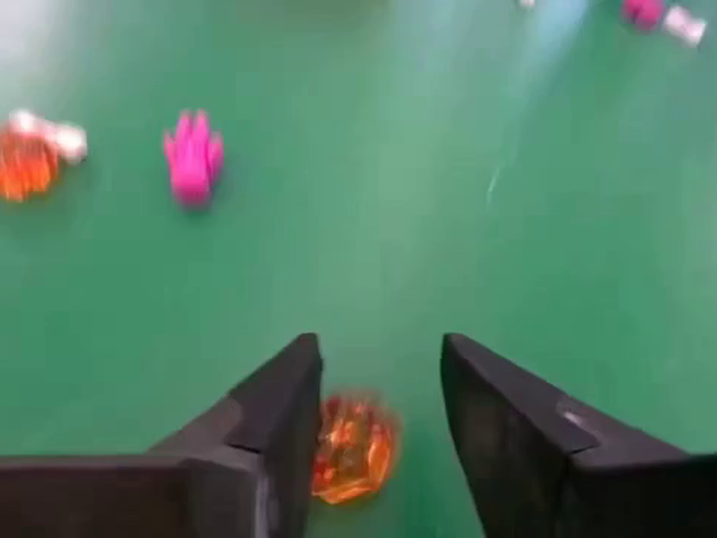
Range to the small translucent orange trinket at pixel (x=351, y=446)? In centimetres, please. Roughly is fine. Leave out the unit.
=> 11
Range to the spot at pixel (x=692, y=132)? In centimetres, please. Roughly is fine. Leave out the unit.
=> 22
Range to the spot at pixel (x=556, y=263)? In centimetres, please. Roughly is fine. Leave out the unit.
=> 16
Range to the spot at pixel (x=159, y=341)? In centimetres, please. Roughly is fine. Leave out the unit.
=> 11
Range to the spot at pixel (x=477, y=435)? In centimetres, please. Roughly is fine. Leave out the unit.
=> 9
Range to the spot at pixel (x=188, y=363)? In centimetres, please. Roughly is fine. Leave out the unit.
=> 11
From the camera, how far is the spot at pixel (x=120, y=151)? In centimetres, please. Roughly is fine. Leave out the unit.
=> 15
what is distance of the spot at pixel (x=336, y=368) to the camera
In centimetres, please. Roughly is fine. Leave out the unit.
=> 12
